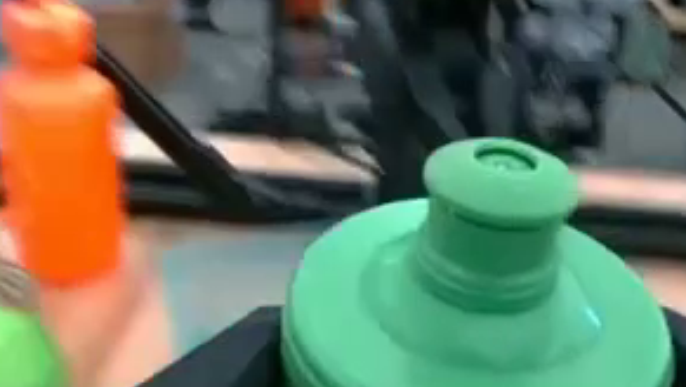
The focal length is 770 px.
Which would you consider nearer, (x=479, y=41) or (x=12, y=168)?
(x=479, y=41)

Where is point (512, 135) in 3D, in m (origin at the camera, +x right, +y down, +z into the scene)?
(0.085, -0.029, 0.379)

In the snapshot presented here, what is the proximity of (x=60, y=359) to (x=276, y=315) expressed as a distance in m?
0.313

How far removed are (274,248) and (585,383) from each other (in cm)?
40.1

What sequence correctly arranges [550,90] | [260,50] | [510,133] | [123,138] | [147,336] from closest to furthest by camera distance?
[510,133], [550,90], [147,336], [123,138], [260,50]

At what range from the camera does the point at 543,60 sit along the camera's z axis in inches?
16.09

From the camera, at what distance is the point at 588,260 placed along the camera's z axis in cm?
9.7

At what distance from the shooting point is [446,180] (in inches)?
3.25

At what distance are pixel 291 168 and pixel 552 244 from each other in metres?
0.616

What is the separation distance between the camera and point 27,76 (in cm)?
47.5

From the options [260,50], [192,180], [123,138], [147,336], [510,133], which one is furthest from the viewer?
[260,50]

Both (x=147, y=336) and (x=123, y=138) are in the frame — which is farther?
(x=123, y=138)

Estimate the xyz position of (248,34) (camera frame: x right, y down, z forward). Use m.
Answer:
(-0.310, -0.529, 2.570)

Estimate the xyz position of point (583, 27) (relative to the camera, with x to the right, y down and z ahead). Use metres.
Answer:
(0.645, -0.444, 2.012)

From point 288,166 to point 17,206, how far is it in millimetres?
257

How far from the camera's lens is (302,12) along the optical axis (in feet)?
8.160

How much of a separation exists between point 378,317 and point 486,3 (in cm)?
33.5

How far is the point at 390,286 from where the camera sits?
87 millimetres

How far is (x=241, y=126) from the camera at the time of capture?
2674 millimetres

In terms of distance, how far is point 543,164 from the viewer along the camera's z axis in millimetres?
86

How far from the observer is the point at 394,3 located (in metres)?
0.417

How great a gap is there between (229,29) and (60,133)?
2.159m

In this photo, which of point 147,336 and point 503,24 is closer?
point 503,24
